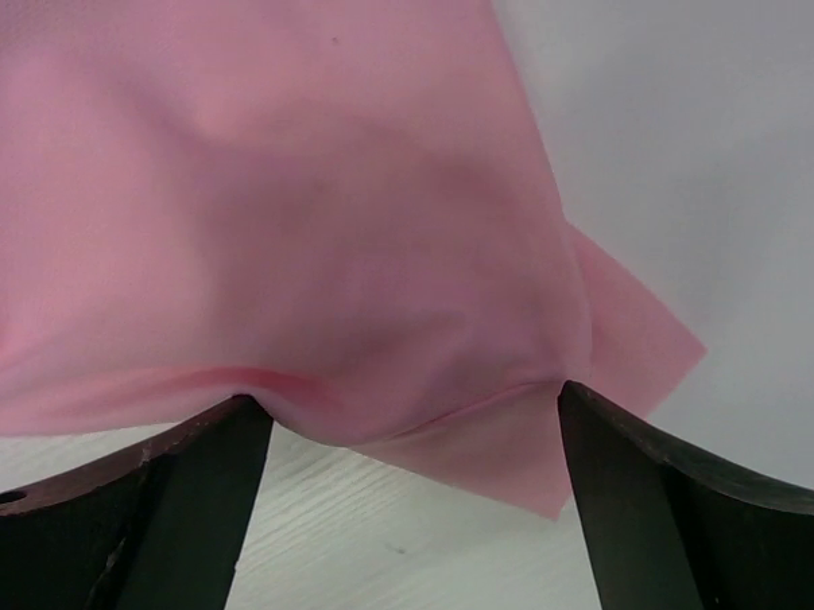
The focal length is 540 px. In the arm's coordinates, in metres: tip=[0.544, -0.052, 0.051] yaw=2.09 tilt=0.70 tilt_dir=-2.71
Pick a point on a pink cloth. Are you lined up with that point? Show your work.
Pink cloth: pixel (289, 202)
Going straight down, the gripper lands at: (414, 386)
Gap right in the picture ≈ -0.034 m
Gap up in the picture ≈ 0.053 m
Picture right, in the arm's axes = (cos(yaw), sin(yaw)) = (cos(2.09), sin(2.09)) = (-0.496, 0.868)
Picture up, in the arm's axes = (-sin(yaw), cos(yaw)) = (-0.868, -0.496)
Move = gap right * picture right + gap up * picture up = -0.034 * (-0.496, 0.868) + 0.053 * (-0.868, -0.496) = (-0.029, -0.056) m
Goal = tip + move = (0.544, -0.052) + (-0.029, -0.056) = (0.515, -0.108) m
Length of the move = sqrt((-0.029)^2 + (-0.056)^2) = 0.063 m
Lined up (within 0.02 m)? 0.063 >= 0.02, so no
